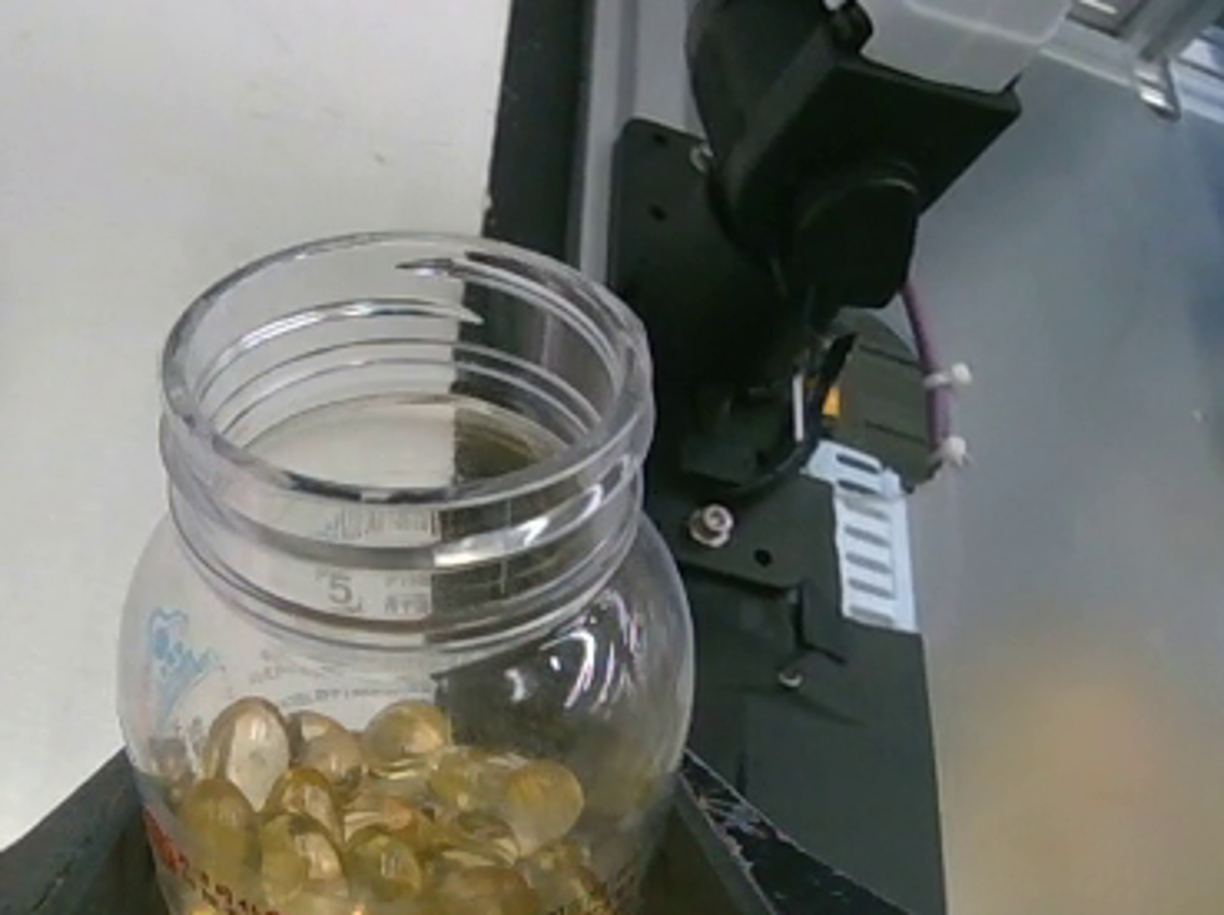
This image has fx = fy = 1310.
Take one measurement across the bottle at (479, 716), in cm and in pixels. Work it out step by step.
Actual size ≈ 5.1 cm
Opposite edges: (121, 716), (688, 716)
Size in the image = 688 − 121 = 567 px
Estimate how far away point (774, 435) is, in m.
0.44
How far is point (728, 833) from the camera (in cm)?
11.2
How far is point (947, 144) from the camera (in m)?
0.34
